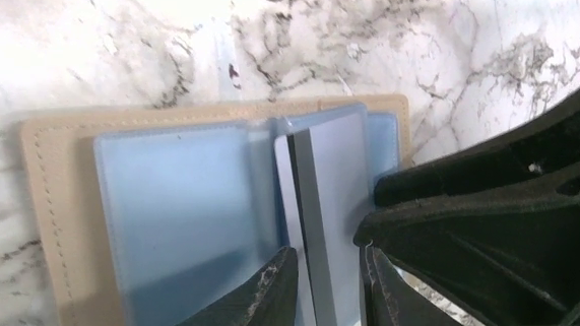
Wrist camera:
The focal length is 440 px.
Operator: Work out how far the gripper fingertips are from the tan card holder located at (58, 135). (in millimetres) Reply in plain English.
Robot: From the end effector fingertips to the tan card holder it is 86 mm.
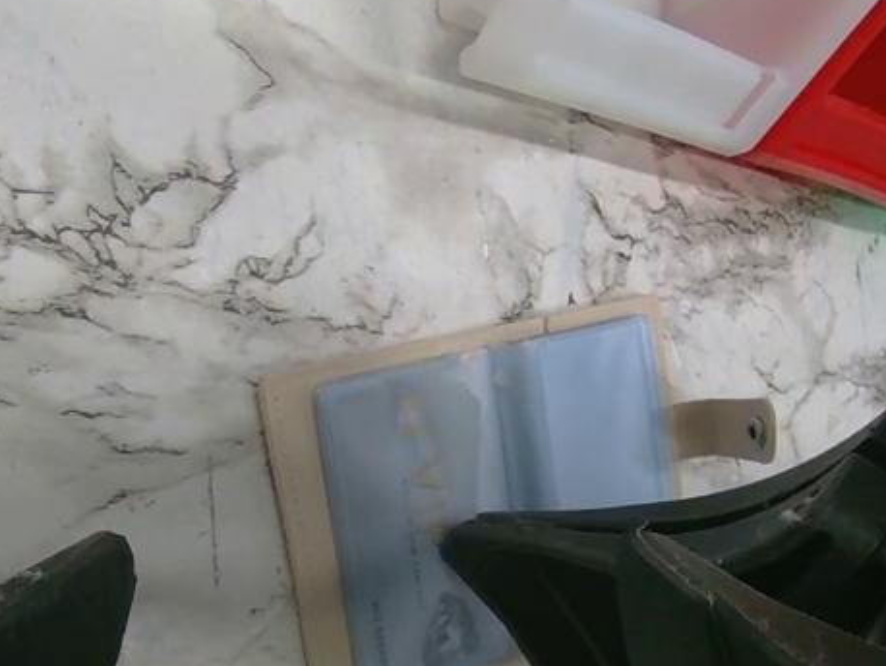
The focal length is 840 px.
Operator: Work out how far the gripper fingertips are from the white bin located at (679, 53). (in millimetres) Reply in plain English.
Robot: From the end effector fingertips to the white bin it is 176 mm.
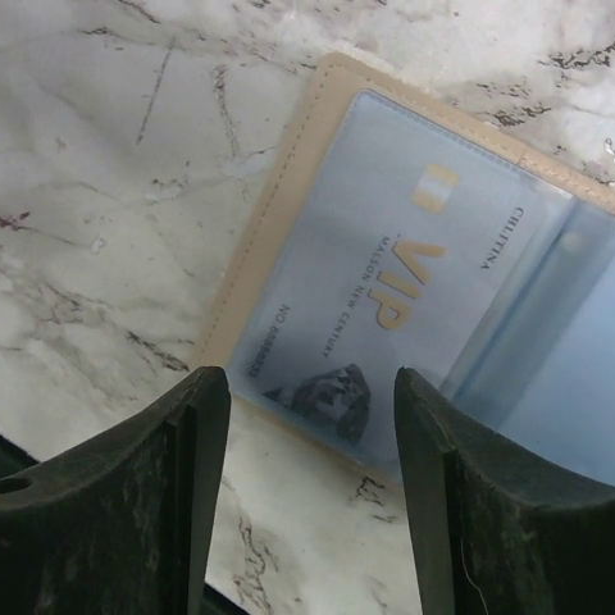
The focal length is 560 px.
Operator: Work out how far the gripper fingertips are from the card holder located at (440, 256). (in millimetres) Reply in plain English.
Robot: From the end effector fingertips to the card holder located at (440, 256) it is 48 mm.
